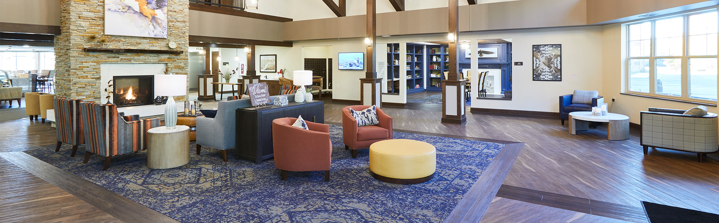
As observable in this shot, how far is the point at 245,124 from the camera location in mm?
5066

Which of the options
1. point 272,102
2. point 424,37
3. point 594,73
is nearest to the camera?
point 272,102

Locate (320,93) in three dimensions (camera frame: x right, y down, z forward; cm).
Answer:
(-137, -62, 1346)

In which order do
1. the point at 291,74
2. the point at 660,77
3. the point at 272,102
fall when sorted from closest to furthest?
1. the point at 272,102
2. the point at 660,77
3. the point at 291,74

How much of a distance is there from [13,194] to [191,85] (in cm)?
1702

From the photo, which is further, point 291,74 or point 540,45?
point 291,74

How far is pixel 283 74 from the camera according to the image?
14.1 meters

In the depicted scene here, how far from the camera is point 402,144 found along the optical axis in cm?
457

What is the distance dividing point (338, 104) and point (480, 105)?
480cm

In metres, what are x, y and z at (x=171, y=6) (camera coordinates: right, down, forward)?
(-4.47, -2.50, 9.12)

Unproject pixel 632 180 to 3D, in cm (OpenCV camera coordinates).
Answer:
(301, 76, 423)

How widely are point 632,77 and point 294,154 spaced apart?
7.38 meters

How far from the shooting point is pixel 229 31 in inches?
467

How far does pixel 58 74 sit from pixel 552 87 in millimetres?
11327

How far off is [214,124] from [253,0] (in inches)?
159

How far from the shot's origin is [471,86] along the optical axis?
1056cm

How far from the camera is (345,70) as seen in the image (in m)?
13.1

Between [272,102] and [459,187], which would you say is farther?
[272,102]

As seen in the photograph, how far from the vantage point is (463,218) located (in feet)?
10.6

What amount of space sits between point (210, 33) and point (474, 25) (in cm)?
751

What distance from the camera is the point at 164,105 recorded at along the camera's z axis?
948 centimetres

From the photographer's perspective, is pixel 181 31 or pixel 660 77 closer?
pixel 660 77

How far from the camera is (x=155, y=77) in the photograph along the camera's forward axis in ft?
14.9
